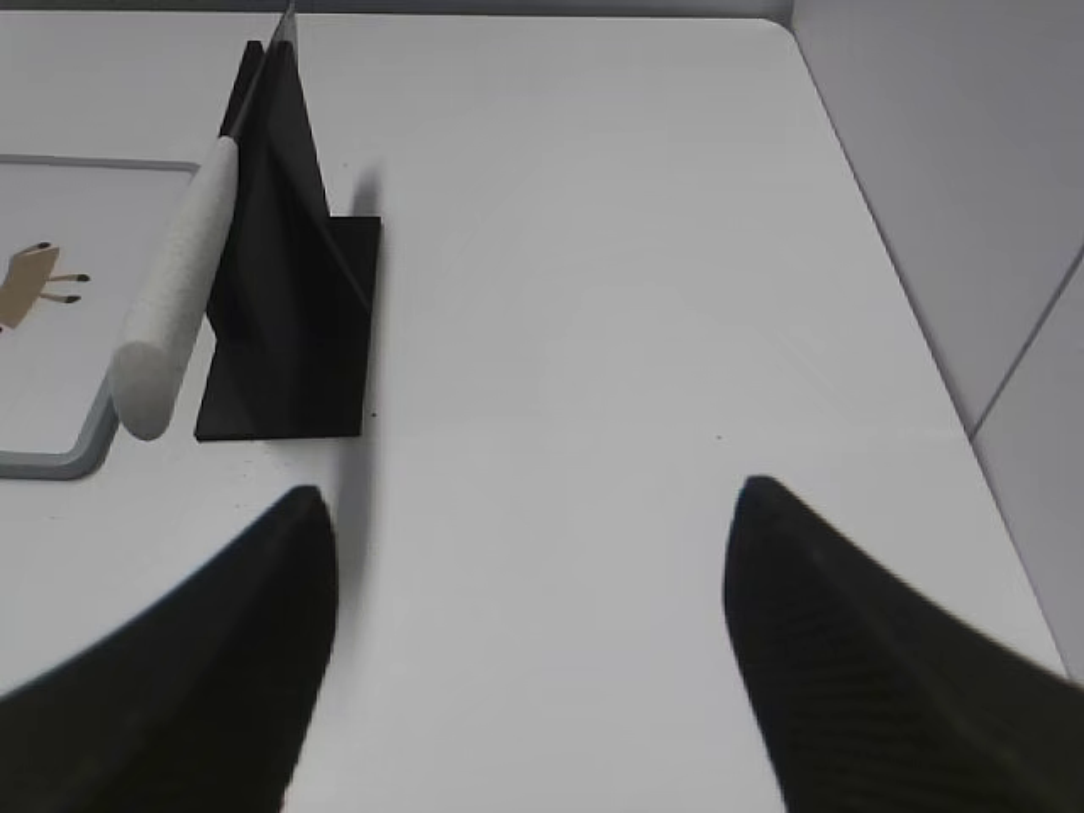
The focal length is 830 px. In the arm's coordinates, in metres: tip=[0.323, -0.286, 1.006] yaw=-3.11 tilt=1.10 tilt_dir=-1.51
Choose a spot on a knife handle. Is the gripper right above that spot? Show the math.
Knife handle: at (175, 293)
Going straight down, the gripper lands: below the image
Offset right in the image ≈ -0.116 m
Offset up in the image ≈ 0.132 m
Image right, in the arm's axes = (cos(yaw), sin(yaw)) = (cos(-3.11), sin(-3.11)) = (-1.000, -0.032)
Image up, in the arm's axes = (-sin(yaw), cos(yaw)) = (0.032, -1.000)
Move = offset right · image right + offset up · image up = -0.116 · (-1.000, -0.032) + 0.132 · (0.032, -1.000) = (0.120, -0.128) m
Target = tip + move = (0.323, -0.286) + (0.120, -0.128) = (0.443, -0.414) m
Length of the move = √(0.120² + (-0.128)²) = 0.175 m
Lined up (within 0.02 m)? 0.175 ≥ 0.02, so no
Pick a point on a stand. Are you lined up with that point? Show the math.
Stand: at (288, 297)
Going straight down, the gripper lands: below the image
Offset right in the image ≈ -0.121 m
Offset up in the image ≈ 0.217 m
Image right, in the arm's axes = (cos(yaw), sin(yaw)) = (cos(-3.11), sin(-3.11)) = (-1.000, -0.032)
Image up, in the arm's axes = (-sin(yaw), cos(yaw)) = (0.032, -1.000)
Move = offset right · image right + offset up · image up = -0.121 · (-1.000, -0.032) + 0.217 · (0.032, -1.000) = (0.128, -0.213) m
Target = tip + move = (0.323, -0.286) + (0.128, -0.213) = (0.451, -0.499) m
Length of the move = √(0.128² + (-0.213)²) = 0.249 m
Lined up (within 0.02 m)? 0.249 ≥ 0.02, so no
